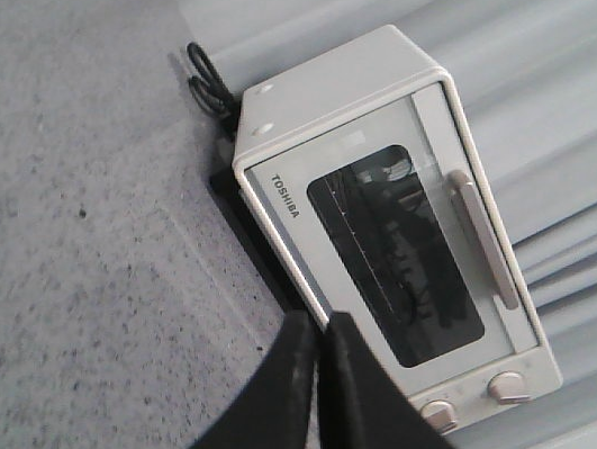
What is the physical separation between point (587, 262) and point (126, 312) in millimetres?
775

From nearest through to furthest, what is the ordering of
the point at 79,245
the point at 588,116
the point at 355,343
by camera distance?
1. the point at 355,343
2. the point at 79,245
3. the point at 588,116

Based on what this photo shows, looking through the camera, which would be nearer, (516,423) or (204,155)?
(204,155)

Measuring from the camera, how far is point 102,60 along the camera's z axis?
344 mm

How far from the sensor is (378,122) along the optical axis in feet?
1.340

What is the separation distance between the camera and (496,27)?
642mm

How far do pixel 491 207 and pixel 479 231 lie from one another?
0.024m

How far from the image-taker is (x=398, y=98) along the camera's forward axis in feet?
1.309

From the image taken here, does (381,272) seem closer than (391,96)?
No

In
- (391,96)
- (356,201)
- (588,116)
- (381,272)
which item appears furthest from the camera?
(588,116)

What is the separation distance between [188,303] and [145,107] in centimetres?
14.4

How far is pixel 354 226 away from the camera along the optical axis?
1.528ft

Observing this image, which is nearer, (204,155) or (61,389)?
(61,389)

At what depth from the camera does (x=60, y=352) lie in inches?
8.09

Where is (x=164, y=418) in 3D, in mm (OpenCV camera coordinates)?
(-59, 85, 254)

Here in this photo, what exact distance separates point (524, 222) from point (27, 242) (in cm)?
69.9

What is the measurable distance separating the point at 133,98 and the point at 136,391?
0.660 ft

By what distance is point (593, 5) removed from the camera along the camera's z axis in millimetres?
631

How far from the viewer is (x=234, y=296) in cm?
40.4

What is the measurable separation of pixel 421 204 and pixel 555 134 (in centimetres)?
34.7

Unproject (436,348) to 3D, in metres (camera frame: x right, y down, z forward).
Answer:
(0.131, 0.117, 0.528)

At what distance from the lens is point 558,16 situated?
634 millimetres

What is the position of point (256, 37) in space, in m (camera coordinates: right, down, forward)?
(-0.047, -0.209, 0.613)
